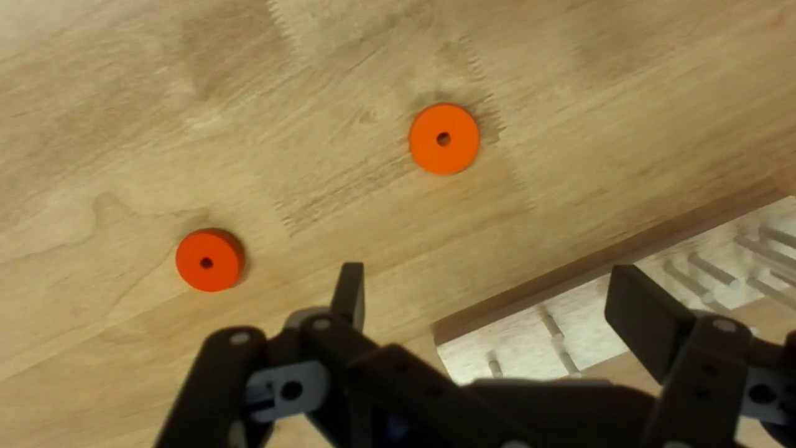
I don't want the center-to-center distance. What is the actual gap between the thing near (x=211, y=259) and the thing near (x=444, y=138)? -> 4 inches
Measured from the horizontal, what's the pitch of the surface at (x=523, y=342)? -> 1°
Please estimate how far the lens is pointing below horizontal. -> 74°
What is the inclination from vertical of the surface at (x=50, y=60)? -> 90°
